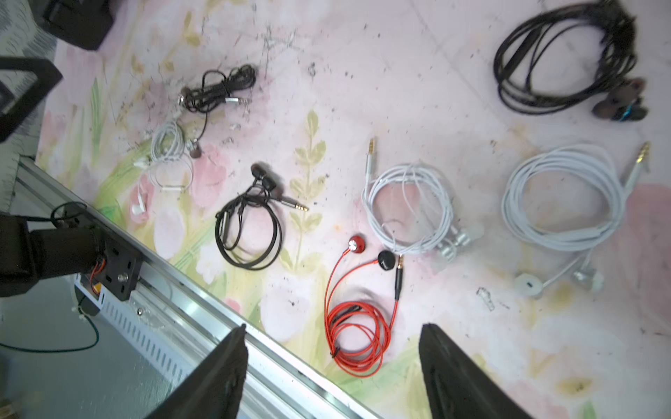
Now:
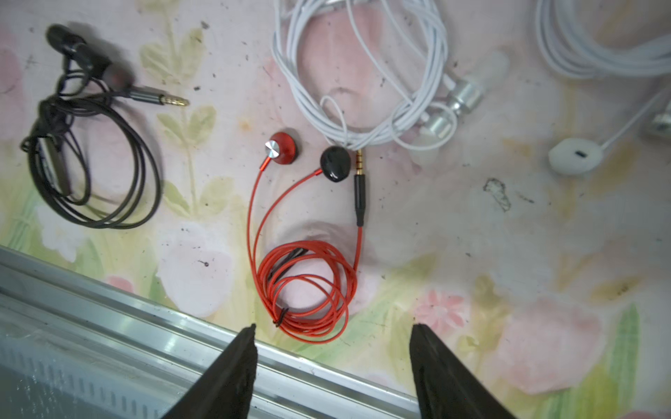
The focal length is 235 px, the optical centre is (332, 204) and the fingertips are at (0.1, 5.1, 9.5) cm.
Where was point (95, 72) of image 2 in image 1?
[269, 189]
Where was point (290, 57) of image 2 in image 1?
[370, 201]
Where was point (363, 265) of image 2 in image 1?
[396, 327]
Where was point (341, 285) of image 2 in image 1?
[379, 338]
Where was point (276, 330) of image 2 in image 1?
[330, 361]
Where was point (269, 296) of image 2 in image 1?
[331, 334]
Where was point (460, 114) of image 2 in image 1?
[458, 248]
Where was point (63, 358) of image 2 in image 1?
[177, 349]
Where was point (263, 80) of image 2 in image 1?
[352, 207]
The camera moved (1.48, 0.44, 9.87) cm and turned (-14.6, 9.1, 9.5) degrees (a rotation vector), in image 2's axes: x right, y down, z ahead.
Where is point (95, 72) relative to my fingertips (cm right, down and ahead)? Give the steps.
In image 1: (269, 189)
Lens distortion: small
With the camera's turn undone = (269, 189) rotated by (14.6, -9.1, -9.5) degrees = (216, 139)
Parallax in x = 216 - 95 = 121 px
Pixels from centre = 216 - 332 = -116 px
Depth = (focal length * move right - pixels from centre * move ahead) / parallax = (235 * 1.48 - (-116) * 9.87) / 121 = (347.8 - (-1144.92)) / 121 = 1492.72 / 121 = 12.3 cm
Right of the camera ~ -12.4 cm
Down from the camera ~ -6.5 cm
From the fingertips = (right, down, depth) - fingertips = (-12.4, -6.5, 12.3) - (0.1, 5.1, 9.5) = (-12.5, -11.6, 2.8) cm
Between the fingers? no
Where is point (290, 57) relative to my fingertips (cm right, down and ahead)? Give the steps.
In image 1: (370, 201)
Lens distortion: small, but non-square pixels can throw off triangulation
Depth ~ 10.9 cm
Right of the camera ~ -1.9 cm
Down from the camera ~ -6.4 cm
From the fingertips = (right, down, depth) - fingertips = (-1.9, -6.4, 10.9) - (0.1, 5.1, 9.5) = (-2.0, -11.5, 1.4) cm
Between the fingers? no
